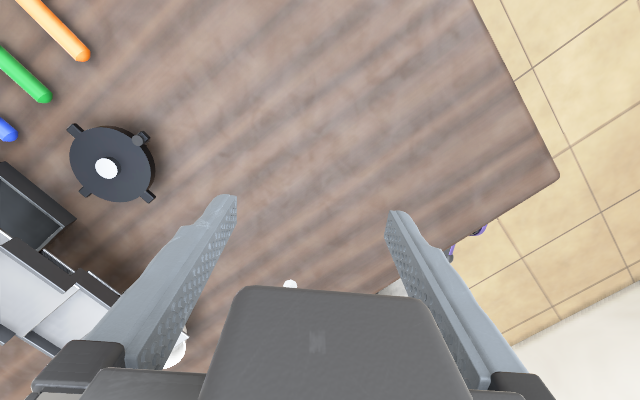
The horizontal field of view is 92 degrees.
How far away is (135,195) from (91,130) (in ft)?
0.274

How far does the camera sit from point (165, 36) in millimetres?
339

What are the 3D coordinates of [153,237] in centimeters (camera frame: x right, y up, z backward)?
(-23.3, -5.3, -43.4)

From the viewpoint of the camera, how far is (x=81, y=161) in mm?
355

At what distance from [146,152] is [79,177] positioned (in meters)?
0.086

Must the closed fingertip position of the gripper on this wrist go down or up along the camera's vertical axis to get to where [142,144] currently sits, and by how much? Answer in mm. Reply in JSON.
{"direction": "up", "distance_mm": 72}

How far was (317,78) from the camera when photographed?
1.177 ft

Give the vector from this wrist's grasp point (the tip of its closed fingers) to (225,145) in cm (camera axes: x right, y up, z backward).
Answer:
(-11.4, 7.7, -21.8)

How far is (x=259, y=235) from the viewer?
436 mm

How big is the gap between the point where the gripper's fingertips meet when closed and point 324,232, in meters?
0.271

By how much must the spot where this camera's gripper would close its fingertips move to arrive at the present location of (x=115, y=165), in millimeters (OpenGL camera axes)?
(-227, 48, -181)

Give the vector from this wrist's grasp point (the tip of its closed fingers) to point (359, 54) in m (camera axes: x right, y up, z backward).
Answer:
(0.049, 0.174, -0.182)

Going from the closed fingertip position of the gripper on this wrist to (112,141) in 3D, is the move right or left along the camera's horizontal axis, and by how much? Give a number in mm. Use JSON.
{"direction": "left", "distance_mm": 229}

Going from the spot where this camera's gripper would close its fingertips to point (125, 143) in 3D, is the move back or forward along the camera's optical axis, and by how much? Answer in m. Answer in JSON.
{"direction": "forward", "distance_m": 0.180}

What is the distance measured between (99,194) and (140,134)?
0.312 ft

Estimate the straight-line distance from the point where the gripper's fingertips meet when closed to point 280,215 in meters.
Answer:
0.262

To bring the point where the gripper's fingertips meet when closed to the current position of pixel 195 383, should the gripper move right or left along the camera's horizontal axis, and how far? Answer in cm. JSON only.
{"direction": "left", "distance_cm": 1.8}

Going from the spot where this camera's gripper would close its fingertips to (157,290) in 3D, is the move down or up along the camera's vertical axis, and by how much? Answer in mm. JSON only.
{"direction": "down", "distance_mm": 17}

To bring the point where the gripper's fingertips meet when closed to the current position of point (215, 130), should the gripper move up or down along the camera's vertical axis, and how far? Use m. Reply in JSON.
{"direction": "up", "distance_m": 0.094}

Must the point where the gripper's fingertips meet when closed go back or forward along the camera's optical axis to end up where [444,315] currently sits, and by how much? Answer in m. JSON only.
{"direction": "back", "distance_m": 0.072}
